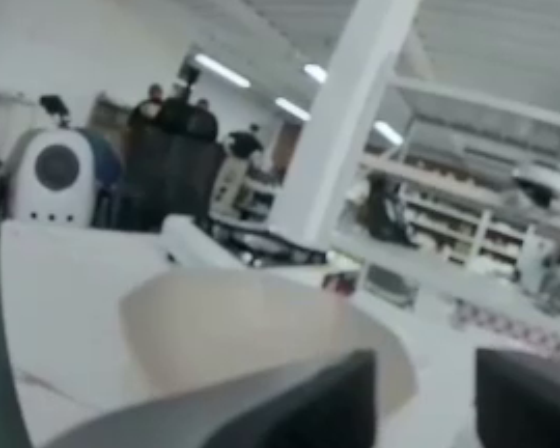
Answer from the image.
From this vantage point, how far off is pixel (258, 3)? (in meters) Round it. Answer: Close to 3.20 meters.
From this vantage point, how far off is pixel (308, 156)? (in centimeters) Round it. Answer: 147 centimeters.
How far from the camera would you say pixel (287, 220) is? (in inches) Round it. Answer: Around 60 inches.
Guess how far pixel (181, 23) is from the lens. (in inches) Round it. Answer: Approximately 160 inches.
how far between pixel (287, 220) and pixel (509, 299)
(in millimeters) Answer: About 1074 millimeters, straight-line.
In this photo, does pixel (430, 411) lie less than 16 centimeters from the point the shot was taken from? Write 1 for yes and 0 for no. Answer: 0
